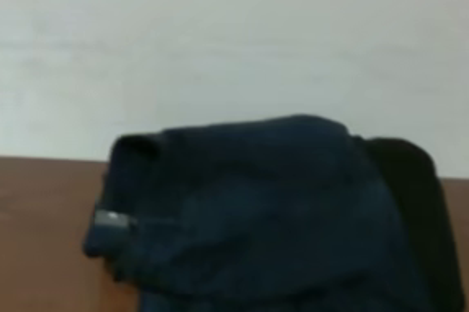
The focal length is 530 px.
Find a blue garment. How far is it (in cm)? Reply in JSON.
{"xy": [249, 227], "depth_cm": 42.5}
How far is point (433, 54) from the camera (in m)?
0.579
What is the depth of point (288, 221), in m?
0.424
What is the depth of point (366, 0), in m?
0.556
